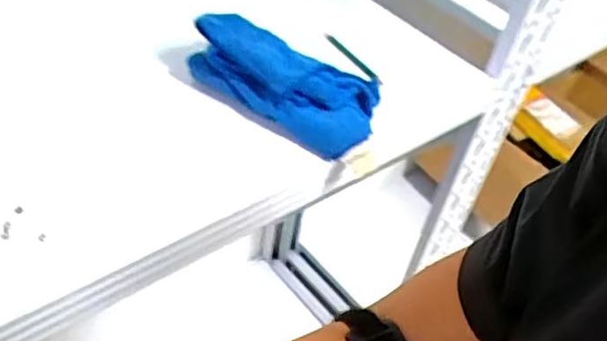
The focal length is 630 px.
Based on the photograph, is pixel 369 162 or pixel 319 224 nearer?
pixel 369 162

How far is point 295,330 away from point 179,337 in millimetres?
285

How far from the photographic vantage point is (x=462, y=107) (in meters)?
0.83

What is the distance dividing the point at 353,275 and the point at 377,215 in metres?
0.21

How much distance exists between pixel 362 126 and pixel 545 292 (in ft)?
1.18

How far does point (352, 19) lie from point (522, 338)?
75.8 centimetres

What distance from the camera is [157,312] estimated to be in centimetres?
136.5

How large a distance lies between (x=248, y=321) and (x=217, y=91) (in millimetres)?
901

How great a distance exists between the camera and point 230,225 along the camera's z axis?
1.980 ft

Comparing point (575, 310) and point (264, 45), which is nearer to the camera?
point (575, 310)

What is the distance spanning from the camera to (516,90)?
34.92 inches

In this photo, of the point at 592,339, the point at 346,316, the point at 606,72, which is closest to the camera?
the point at 592,339

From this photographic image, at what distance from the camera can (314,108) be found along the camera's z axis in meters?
0.67

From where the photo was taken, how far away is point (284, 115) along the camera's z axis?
672mm

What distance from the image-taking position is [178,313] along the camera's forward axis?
1.40 metres

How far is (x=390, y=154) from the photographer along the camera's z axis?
2.442 ft

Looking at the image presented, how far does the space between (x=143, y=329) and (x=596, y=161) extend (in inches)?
47.42

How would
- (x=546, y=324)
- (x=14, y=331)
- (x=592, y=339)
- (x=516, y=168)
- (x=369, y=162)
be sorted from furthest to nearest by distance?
1. (x=516, y=168)
2. (x=369, y=162)
3. (x=14, y=331)
4. (x=546, y=324)
5. (x=592, y=339)

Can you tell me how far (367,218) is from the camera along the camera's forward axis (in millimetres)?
1799

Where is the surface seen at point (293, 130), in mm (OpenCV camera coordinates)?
(-11, -42, 672)

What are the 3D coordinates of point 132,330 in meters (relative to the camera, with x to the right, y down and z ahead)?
(-0.366, 0.343, 1.338)

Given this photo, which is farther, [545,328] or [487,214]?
[487,214]

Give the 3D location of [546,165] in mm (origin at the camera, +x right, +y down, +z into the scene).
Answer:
(610, -12, 1590)
